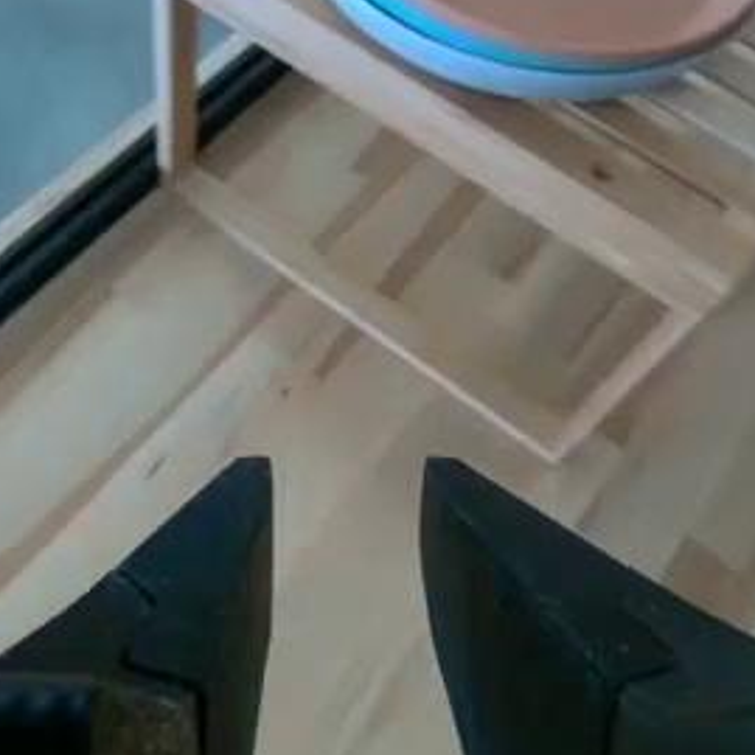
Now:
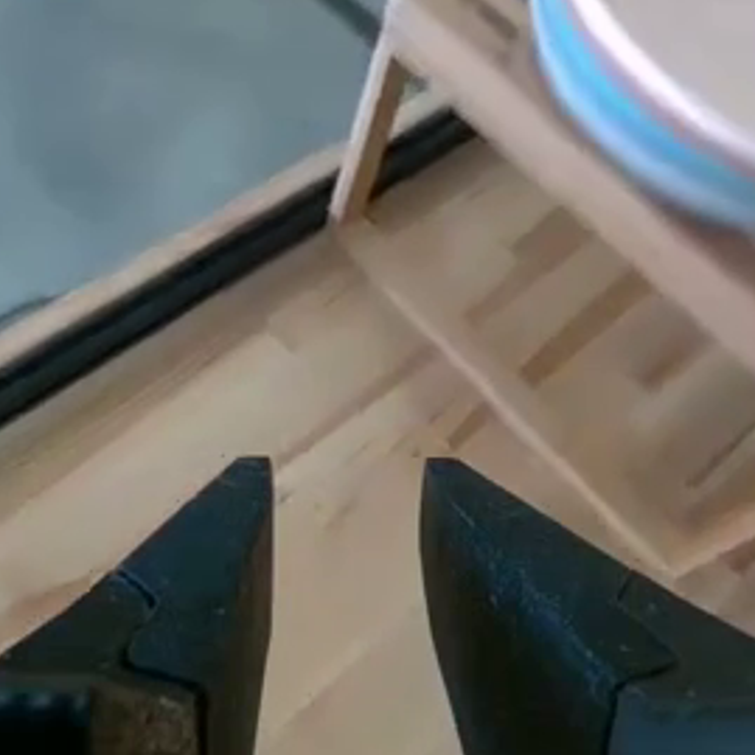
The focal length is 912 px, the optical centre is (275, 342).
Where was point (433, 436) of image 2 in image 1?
[301, 369]
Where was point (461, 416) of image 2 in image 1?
[327, 344]
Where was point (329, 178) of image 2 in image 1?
[149, 133]
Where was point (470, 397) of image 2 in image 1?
[333, 323]
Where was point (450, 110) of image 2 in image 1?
[269, 39]
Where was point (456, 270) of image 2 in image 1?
[300, 199]
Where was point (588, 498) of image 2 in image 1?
[463, 398]
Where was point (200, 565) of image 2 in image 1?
on the gripper
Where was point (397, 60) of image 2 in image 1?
out of view
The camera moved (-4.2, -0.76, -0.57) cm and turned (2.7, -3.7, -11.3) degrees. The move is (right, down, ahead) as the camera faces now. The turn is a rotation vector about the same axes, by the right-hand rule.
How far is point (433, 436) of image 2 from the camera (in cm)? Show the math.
Match in image 1: (301, 369)
Lens distortion: small
Corrected for the turn = (301, 369) rotated by (-2.7, 3.7, 11.3) degrees = (350, 422)
Disparity in x = 350 - 433 = -83 px
Pixels from centre = 350 - 275 = 75 px
Depth = (focal length * move right - pixels from centre * move ahead) / disparity = (912 * (-4.2) - 75 * (-0.57)) / (-83) = (-3830.4 - (-42.75)) / (-83) = -3787.65 / (-83) = 45.6 cm
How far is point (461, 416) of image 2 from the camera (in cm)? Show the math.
Match in image 1: (327, 344)
Lens distortion: small
Corrected for the turn = (327, 344) rotated by (-2.7, 3.7, 11.3) degrees = (380, 403)
Disparity in x = 380 - 461 = -81 px
Pixels from centre = 380 - 275 = 105 px
Depth = (focal length * move right - pixels from centre * move ahead) / disparity = (912 * (-4.2) - 105 * (-0.57)) / (-81) = (-3830.4 - (-59.85)) / (-81) = -3770.55 / (-81) = 46.6 cm
